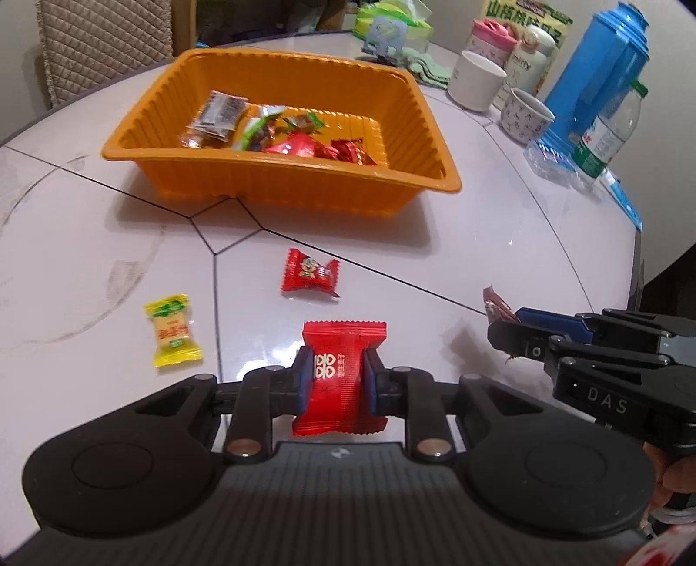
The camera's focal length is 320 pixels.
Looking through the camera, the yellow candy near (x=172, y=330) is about 7.2 in away.
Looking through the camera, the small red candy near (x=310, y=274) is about 8.6 in away.
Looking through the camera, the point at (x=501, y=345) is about 6.9 in away.
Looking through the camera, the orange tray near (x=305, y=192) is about 9.9 in away.
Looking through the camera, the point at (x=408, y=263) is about 10.5 in away.
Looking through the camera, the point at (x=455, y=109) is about 17.7 in away.
